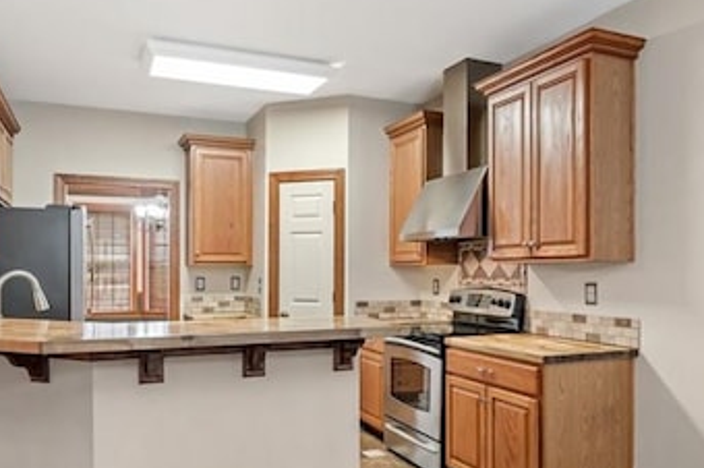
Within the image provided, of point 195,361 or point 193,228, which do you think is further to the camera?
point 193,228

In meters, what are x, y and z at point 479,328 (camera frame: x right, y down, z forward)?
(0.88, 0.66, 4.17)

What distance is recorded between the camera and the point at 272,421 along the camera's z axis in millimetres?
2354

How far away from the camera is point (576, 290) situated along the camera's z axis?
3.52 metres

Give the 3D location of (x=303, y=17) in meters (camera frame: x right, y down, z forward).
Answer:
(-0.27, -1.20, 3.51)

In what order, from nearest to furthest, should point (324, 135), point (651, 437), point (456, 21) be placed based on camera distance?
point (651, 437), point (456, 21), point (324, 135)

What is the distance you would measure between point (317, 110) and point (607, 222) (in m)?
2.77

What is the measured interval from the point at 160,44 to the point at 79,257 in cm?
144

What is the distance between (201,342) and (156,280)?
13.5 ft

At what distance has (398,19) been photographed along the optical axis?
3.55 m

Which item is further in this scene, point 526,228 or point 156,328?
point 526,228

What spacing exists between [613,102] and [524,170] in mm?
569

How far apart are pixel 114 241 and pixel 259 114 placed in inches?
83.5

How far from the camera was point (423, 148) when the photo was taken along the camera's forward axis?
464cm

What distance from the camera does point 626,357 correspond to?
3.11 m

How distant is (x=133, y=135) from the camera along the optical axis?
5457 millimetres

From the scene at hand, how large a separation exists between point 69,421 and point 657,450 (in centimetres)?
270

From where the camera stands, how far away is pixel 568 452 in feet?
9.52

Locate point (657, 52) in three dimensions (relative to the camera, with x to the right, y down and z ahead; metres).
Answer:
(1.52, -0.89, 3.12)

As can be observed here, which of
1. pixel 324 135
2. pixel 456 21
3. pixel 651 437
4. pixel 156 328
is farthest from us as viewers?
pixel 324 135

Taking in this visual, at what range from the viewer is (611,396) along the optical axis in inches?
120

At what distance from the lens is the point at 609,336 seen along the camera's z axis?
3264mm

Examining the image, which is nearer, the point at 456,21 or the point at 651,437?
the point at 651,437
